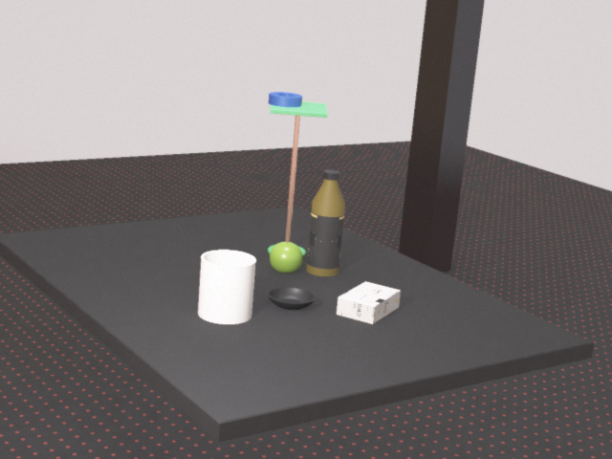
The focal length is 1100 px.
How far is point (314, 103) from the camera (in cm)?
216.7
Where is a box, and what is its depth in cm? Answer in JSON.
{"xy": [368, 302], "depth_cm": 186.3}
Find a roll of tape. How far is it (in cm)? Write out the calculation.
Pixel: (285, 99)
Edge pixels: (269, 99), (301, 99)
Size in pixels = 301 − 269 = 32 px
Physical size ≈ 6.2 cm
Distance = focal length × physical size / size in pixels = 1100 × 6.2 / 32 = 213.1 cm
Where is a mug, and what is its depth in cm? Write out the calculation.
Pixel: (227, 287)
Edge pixels: (200, 285), (253, 288)
Size in pixels = √((253 − 200)² + (288 − 285)²) = 53 px
Physical size ≈ 8.6 cm
Distance = focal length × physical size / size in pixels = 1100 × 8.6 / 53 = 178.5 cm
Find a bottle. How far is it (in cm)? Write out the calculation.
Pixel: (326, 228)
Edge pixels: (322, 276), (331, 170)
Size in pixels = √((331 − 322)² + (276 − 170)²) = 106 px
Physical size ≈ 20.3 cm
Distance = focal length × physical size / size in pixels = 1100 × 20.3 / 106 = 210.7 cm
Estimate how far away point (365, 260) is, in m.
2.204
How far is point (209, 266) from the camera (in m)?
1.784
